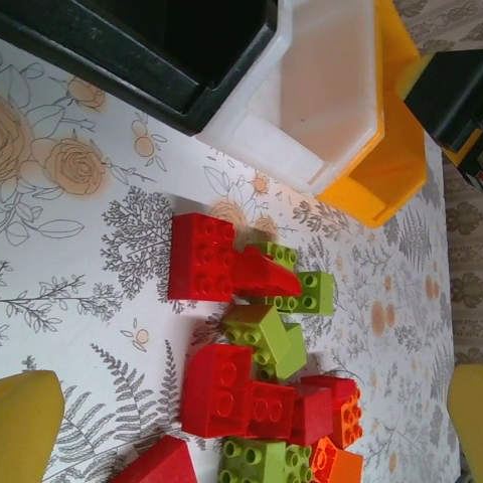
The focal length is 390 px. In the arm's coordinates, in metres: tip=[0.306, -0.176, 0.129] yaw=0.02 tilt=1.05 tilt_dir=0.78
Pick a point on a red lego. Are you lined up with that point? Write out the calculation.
Red lego: at (202, 251)
Where the gripper would land, going straight down: (42, 358)
Gap right in the picture ≈ 0.070 m
Gap up in the picture ≈ 0.052 m
Picture right, in the arm's axes = (cos(yaw), sin(yaw)) = (cos(0.02), sin(0.02)) = (1.000, 0.020)
Picture up, in the arm's axes = (-sin(yaw), cos(yaw)) = (-0.020, 1.000)
Move = gap right × picture right + gap up × picture up = 0.070 × (1.000, 0.020) + 0.052 × (-0.020, 1.000) = (0.069, 0.053) m
Target = tip + move = (0.306, -0.176) + (0.069, 0.053) = (0.375, -0.123) m
Length of the move = √(0.069² + 0.053²) = 0.087 m
Lined up (within 0.02 m)? 0.087 ≥ 0.02, so no
